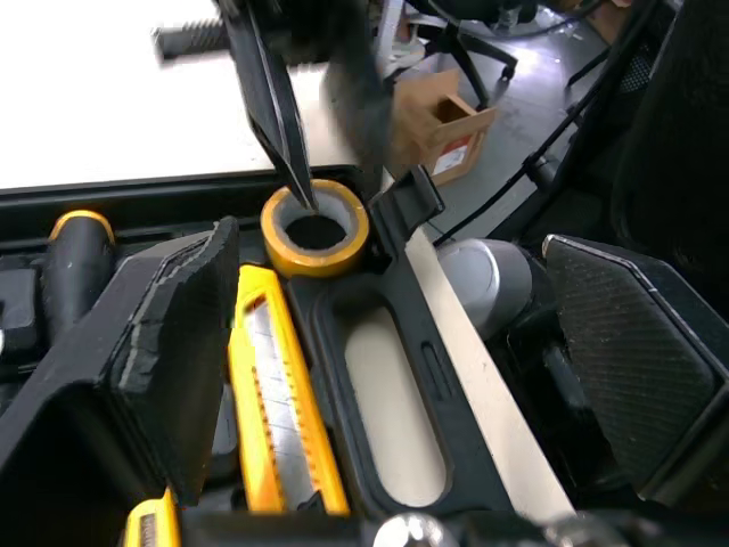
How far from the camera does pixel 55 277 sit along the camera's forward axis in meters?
0.177

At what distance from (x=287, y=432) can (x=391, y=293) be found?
0.075 m

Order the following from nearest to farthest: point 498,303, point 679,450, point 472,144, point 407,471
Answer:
point 679,450
point 407,471
point 498,303
point 472,144

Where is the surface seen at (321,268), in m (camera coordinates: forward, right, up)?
(0.197, -0.019, 0.002)

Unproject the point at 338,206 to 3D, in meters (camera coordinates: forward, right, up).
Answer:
(0.213, -0.012, 0.031)

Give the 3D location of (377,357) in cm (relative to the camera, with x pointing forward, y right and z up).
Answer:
(19.4, 0.6, -3.7)

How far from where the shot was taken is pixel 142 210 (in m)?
0.202

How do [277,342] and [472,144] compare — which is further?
[472,144]

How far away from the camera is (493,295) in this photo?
0.361 m

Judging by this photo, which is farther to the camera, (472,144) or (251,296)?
(472,144)

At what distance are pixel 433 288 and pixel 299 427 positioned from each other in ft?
0.342

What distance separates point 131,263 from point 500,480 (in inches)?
5.64

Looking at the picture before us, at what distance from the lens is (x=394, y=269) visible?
0.208m

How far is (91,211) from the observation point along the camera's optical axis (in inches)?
7.65

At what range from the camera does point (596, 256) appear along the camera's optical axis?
0.268 feet

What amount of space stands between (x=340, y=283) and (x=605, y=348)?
13.6 centimetres

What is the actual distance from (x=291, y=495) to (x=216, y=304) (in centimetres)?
9.1

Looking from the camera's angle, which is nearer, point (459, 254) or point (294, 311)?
point (294, 311)

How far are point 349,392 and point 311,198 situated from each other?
0.259 feet

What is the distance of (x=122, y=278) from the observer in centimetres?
6.7

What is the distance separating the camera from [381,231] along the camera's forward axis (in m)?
0.213

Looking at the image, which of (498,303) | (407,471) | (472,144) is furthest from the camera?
(472,144)

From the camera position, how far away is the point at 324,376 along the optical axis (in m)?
0.175
